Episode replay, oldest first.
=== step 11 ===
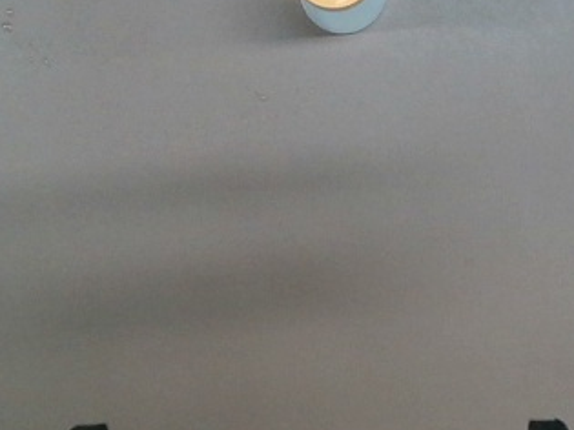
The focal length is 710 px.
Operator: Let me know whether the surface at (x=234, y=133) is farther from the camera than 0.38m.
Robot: Yes
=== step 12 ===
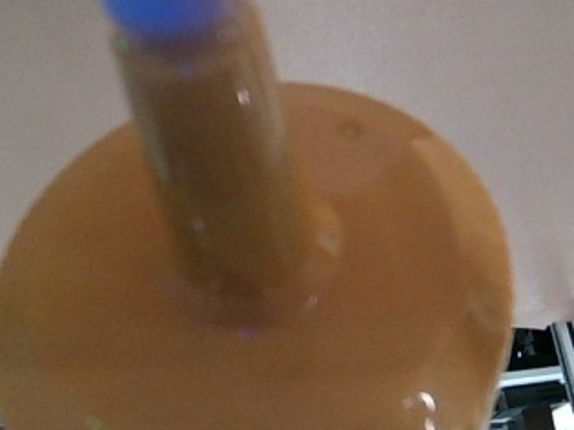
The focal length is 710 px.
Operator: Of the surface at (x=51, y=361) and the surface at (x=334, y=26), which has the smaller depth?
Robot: surface at (x=51, y=361)
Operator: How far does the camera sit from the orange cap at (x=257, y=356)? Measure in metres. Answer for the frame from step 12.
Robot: 0.099
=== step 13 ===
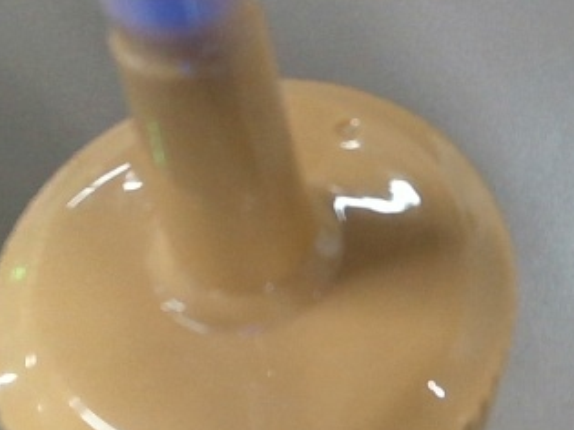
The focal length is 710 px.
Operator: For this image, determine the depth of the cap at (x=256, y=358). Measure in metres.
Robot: 0.104
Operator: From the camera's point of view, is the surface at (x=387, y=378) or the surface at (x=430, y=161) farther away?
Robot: surface at (x=430, y=161)
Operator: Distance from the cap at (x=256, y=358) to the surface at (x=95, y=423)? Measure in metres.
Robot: 0.023
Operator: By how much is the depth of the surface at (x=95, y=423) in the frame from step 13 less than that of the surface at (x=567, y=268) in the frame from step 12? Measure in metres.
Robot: 0.817
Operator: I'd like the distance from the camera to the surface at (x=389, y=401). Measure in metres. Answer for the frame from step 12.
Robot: 0.092
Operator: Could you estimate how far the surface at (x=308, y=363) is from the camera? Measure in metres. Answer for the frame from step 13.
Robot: 0.104
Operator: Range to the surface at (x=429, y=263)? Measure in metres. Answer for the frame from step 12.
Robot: 0.103
